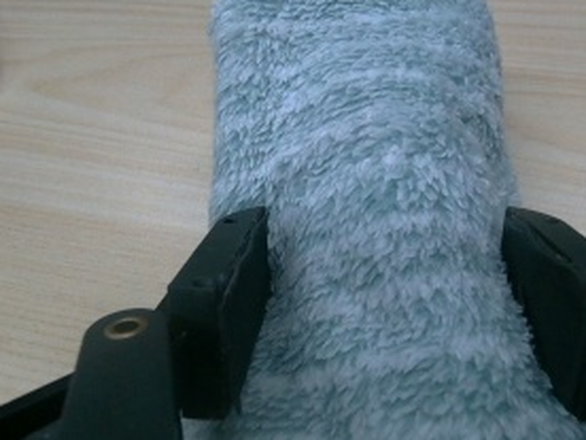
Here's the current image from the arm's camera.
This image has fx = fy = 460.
Comparing how far point 238,173 and point 576,326 are from the camera, the nearer is point 576,326.
Between the cloth near 362,115 and point 96,224, the one closer to the camera is the cloth near 362,115.
From the cloth near 362,115 to point 291,222 it is 26 mm.
The distance from the camera to point 466,192 is 87 mm.
From the look of it, point 291,222 is 93 mm from the camera.
